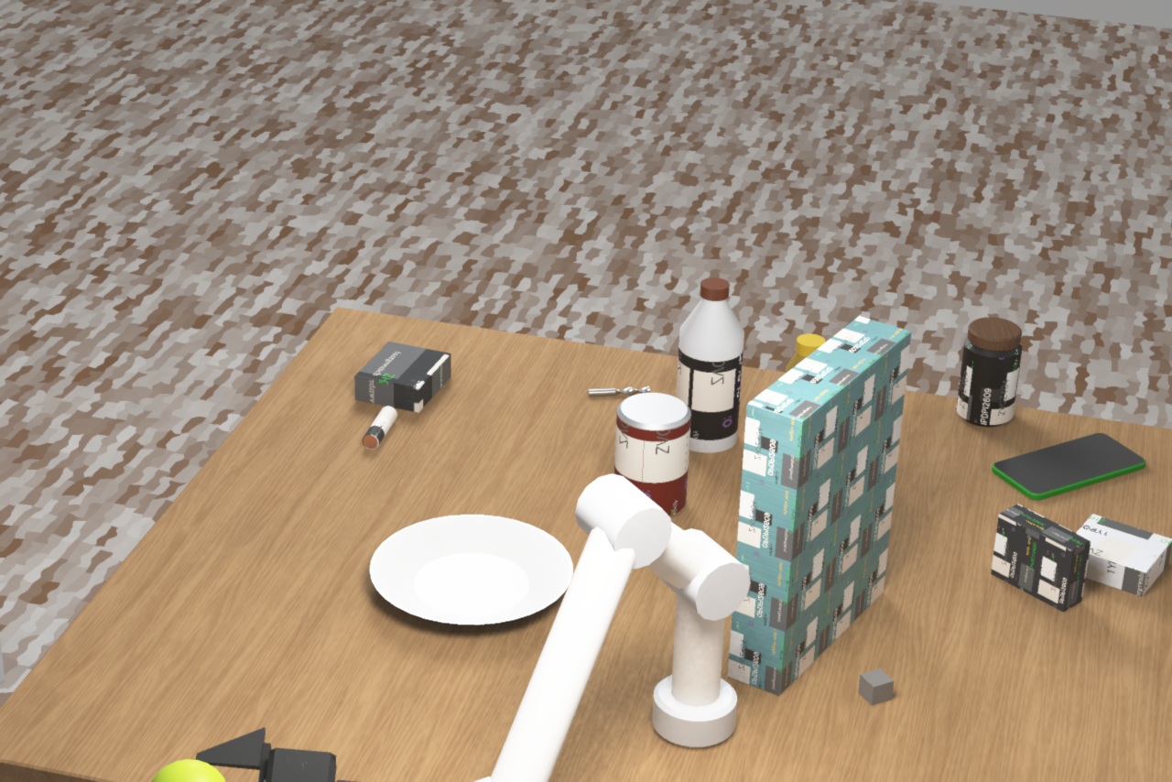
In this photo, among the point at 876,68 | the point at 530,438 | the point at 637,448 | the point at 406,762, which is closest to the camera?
the point at 406,762

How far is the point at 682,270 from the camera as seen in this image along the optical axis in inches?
197.74

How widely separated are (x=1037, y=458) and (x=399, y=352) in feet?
2.308

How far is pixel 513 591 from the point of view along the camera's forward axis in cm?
214.8

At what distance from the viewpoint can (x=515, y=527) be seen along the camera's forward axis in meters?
2.220

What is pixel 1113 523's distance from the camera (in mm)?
2243

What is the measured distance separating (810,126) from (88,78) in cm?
189.7

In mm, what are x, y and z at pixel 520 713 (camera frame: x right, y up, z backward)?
(-51, -249, -1751)

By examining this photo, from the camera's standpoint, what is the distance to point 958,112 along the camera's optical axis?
19.486 feet

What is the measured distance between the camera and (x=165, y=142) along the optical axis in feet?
18.353

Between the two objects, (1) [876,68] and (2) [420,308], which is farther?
(1) [876,68]

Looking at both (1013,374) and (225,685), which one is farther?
(1013,374)

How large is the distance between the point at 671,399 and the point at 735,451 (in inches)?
6.39

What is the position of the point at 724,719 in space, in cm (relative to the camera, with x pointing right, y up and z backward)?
(11.9, -28.1, -194.0)

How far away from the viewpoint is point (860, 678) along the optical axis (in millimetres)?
2017

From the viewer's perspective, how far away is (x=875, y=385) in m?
2.004

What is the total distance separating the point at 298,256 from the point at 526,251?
1.671ft

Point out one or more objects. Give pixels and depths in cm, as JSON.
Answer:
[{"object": "battery", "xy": [379, 428], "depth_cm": 239.3}, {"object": "can", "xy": [655, 448], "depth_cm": 223.3}]
